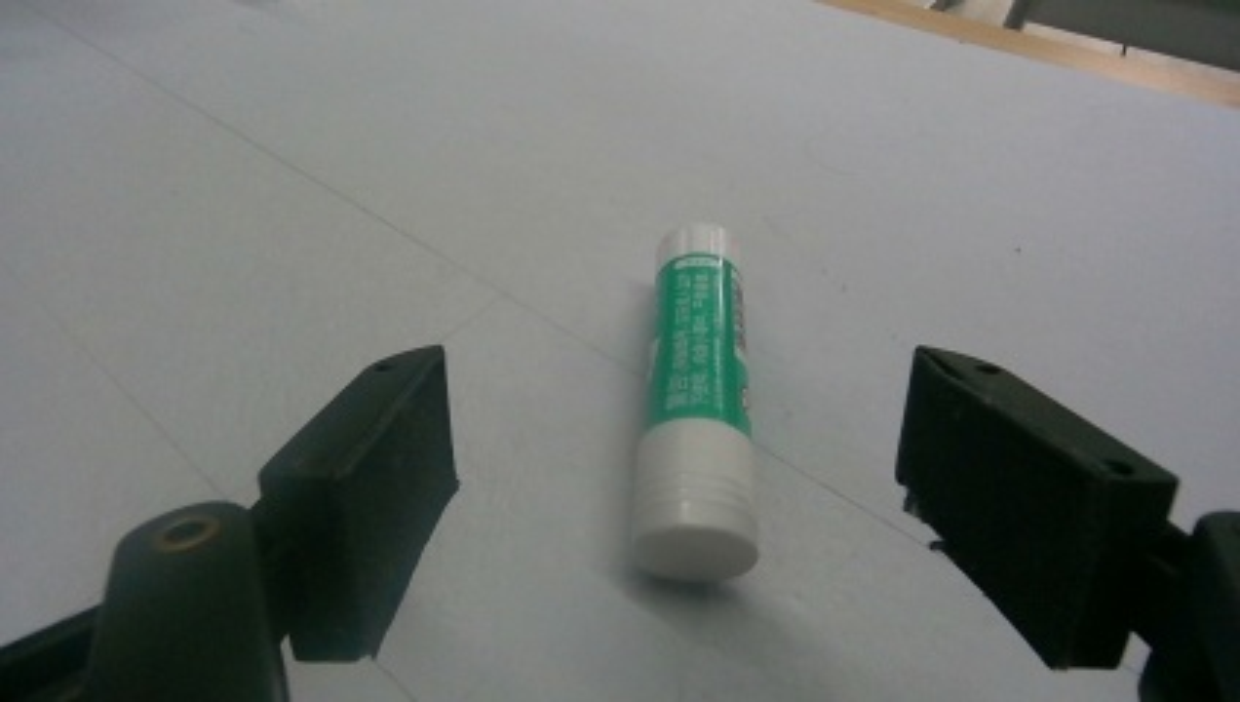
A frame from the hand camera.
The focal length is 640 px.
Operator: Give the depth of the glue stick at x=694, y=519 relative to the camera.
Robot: ~12.4 centimetres
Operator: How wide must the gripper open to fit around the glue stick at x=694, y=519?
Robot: ~2.2 centimetres
